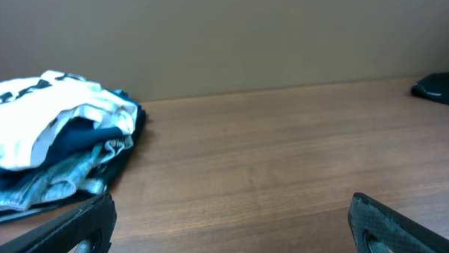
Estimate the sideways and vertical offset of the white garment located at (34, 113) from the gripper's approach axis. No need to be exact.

263 mm to the left, 60 mm down

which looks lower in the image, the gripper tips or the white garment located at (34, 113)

the gripper tips

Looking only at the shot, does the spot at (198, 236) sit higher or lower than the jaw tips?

lower

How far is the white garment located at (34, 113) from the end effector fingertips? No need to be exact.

345 mm

